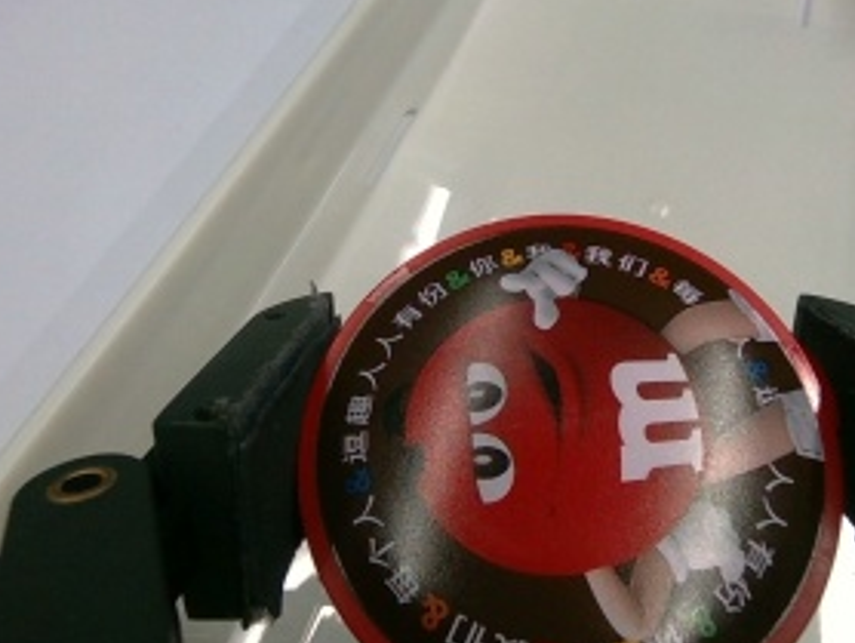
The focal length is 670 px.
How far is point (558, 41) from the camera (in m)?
0.25
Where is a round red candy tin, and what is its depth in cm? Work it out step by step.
Location: (573, 503)
Edges: (306, 439), (831, 439)
Apparent size = 831 - 306 = 525 px
Actual size: about 6.0 cm
Distance = focal length * actual size / apparent size = 670 * 6.0 / 525 = 7.7 cm
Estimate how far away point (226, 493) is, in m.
0.07
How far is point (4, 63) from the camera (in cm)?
25.5
